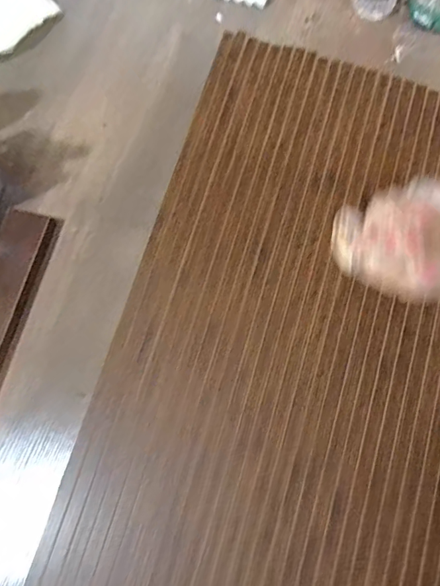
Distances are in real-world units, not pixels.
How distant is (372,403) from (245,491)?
15.6 centimetres

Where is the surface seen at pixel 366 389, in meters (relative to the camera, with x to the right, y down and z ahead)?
(0.153, 0.102, 0.382)

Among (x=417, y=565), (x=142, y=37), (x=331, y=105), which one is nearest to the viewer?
(x=417, y=565)

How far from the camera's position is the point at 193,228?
0.475 meters

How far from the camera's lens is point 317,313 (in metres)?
0.418

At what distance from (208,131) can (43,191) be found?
0.794ft

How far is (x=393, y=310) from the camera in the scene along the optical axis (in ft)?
1.330

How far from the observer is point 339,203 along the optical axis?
462 millimetres

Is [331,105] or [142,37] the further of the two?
[142,37]

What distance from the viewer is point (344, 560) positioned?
0.327m

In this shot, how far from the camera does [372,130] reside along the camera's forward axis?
48.7 centimetres

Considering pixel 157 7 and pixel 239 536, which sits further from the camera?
pixel 157 7

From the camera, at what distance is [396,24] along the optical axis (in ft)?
2.048

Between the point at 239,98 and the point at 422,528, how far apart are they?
52.7cm

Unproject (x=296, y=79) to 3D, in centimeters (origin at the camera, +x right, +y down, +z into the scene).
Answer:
(10.2, -25.4, 53.2)

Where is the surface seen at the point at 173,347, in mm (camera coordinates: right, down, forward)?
(-46, 63, 432)

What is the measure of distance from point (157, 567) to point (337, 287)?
335 mm

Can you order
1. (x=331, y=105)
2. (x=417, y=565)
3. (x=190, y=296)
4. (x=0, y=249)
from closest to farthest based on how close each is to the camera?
1. (x=417, y=565)
2. (x=190, y=296)
3. (x=331, y=105)
4. (x=0, y=249)

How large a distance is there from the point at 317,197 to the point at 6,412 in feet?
1.452

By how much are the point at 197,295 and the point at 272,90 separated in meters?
0.279

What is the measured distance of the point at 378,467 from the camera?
353 mm

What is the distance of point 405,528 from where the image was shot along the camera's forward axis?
0.329m

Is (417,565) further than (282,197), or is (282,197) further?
(282,197)
